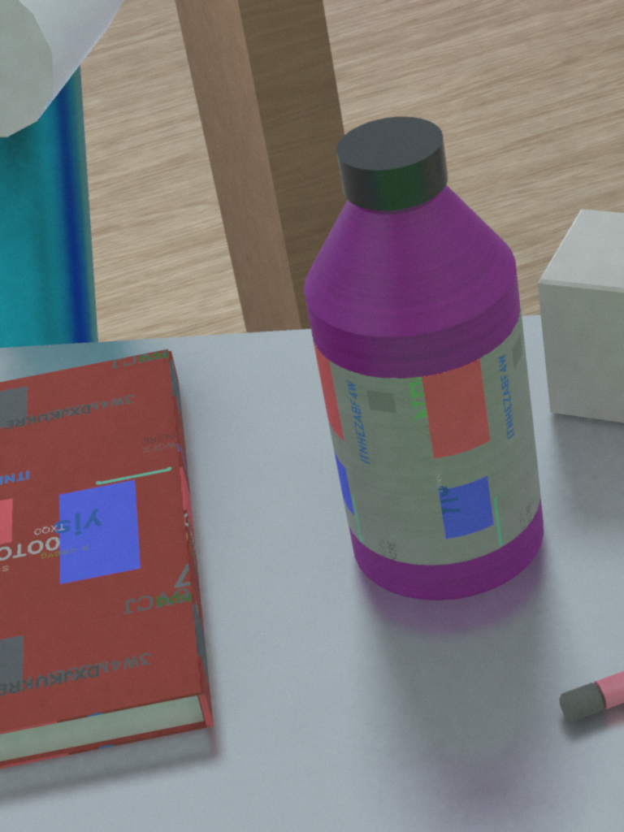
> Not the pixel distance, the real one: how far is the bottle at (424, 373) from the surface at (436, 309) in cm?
2.0 cm
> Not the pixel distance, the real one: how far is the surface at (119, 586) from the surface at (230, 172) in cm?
157.6 cm
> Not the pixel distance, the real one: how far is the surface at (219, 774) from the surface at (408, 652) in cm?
7.0 cm
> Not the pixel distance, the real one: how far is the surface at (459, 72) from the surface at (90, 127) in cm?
65.0 cm
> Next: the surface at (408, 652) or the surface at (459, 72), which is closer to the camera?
The surface at (408, 652)
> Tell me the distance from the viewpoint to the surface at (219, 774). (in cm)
52.9 cm
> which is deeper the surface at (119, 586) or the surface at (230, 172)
The surface at (230, 172)
